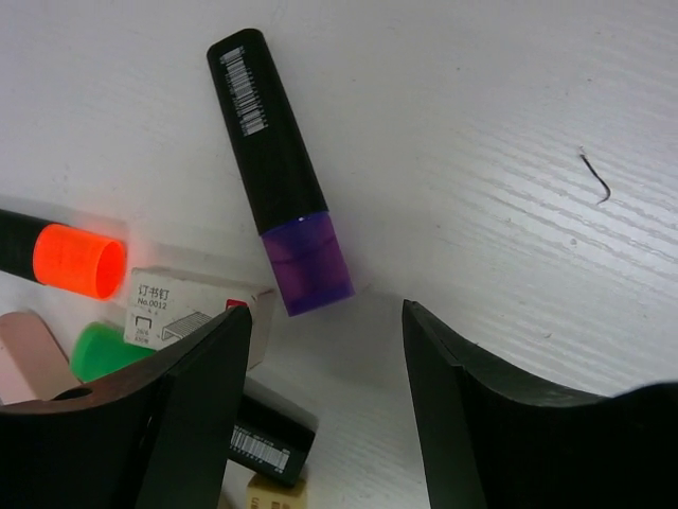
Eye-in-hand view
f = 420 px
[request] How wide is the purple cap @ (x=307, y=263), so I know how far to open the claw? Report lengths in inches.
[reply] approximately 1.0 inches
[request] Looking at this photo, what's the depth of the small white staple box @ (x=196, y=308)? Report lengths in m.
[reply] approximately 0.157 meters
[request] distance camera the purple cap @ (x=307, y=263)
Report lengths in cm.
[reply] approximately 14.5 centimeters
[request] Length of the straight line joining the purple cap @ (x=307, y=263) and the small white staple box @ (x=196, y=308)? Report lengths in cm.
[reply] approximately 4.7 centimeters
